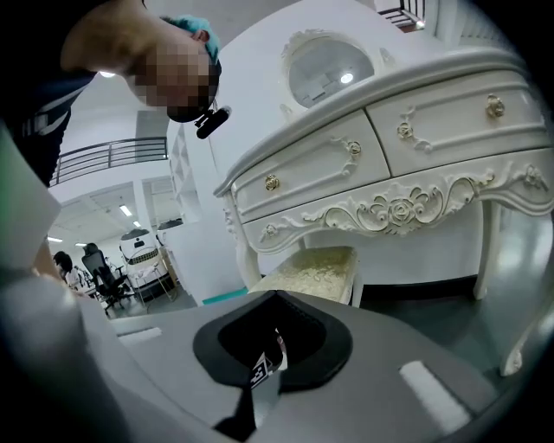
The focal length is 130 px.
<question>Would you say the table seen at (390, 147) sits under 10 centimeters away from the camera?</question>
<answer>no</answer>
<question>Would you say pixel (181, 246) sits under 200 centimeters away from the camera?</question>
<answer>yes</answer>
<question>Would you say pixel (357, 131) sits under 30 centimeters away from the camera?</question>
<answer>yes</answer>
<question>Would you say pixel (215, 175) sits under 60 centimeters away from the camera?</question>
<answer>no</answer>
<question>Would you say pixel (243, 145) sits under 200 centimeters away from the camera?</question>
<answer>yes</answer>
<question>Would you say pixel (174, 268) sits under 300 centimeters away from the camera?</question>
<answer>yes</answer>
